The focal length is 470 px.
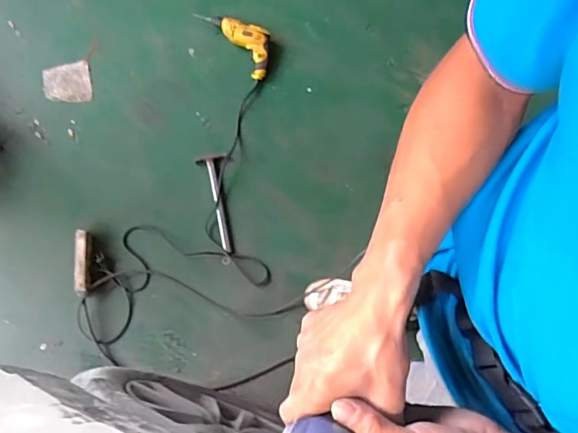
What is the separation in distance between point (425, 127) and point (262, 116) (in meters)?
1.174

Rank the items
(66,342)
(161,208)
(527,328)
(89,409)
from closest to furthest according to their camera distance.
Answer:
1. (527,328)
2. (89,409)
3. (66,342)
4. (161,208)

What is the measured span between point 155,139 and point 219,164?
25.3 cm

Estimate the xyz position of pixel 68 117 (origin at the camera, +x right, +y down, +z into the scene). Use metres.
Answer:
(-0.759, -0.341, 1.556)

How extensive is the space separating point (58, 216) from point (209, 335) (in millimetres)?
640

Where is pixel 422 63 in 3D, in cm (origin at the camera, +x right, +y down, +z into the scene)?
(45.6, -52.8, 161.6)

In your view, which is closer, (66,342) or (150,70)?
(66,342)

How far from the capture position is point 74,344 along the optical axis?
1315mm

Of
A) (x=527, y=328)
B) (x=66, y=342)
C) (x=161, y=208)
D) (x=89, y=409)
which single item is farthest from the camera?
(x=161, y=208)

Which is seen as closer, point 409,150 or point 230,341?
point 409,150

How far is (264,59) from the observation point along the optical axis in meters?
1.542

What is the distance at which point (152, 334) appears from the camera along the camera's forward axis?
1.337 metres

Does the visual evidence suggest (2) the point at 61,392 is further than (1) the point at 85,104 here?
No

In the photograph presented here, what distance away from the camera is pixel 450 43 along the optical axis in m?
1.769

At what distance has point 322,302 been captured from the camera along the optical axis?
131.9cm

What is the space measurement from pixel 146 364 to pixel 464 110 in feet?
3.916

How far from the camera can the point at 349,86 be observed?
1619 millimetres

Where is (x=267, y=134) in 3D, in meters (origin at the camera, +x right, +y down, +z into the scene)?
(-0.071, -0.267, 1.509)

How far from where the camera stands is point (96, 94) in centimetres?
158.5

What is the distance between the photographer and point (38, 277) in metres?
1.385

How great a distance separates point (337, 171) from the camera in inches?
59.00

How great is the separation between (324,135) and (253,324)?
63.0 cm

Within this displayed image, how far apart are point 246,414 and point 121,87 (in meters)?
1.113
